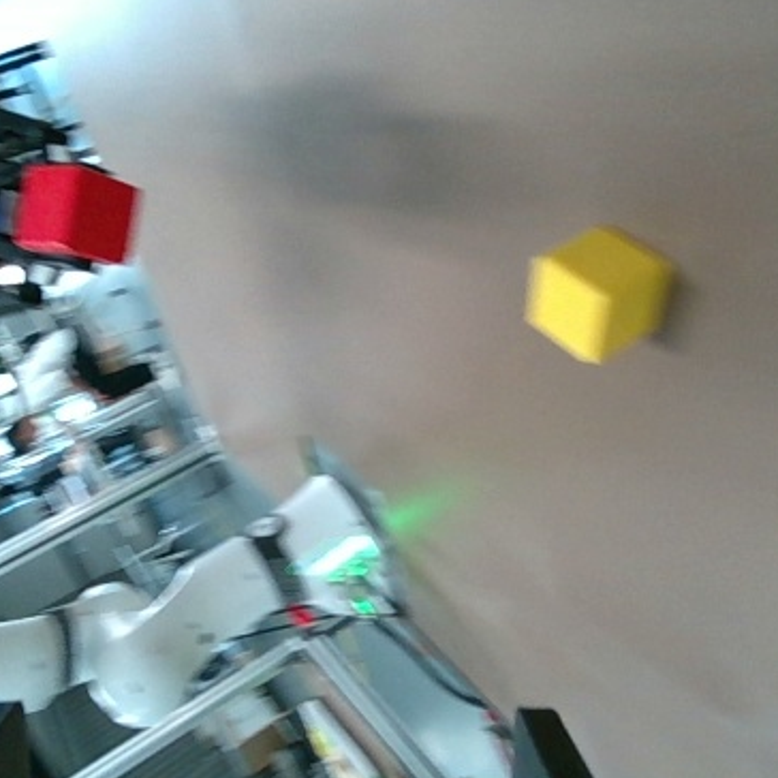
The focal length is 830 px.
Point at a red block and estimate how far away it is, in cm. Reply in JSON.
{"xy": [75, 212], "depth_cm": 47.3}
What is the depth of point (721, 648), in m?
0.55
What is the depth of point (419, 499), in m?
0.87
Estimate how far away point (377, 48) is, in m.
0.57
